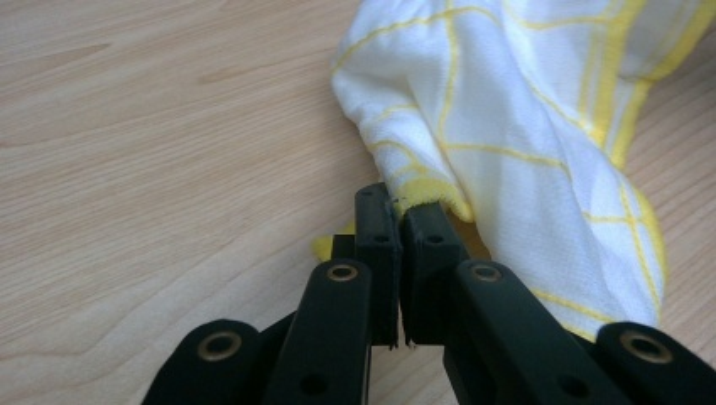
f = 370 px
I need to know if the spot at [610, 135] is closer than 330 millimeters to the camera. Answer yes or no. Yes
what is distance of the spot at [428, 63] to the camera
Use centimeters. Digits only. 12.3
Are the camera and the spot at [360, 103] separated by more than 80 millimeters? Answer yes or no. Yes
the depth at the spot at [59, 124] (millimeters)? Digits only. 170
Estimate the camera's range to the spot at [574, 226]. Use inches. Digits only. 3.6
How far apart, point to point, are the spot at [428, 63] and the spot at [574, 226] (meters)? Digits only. 0.069
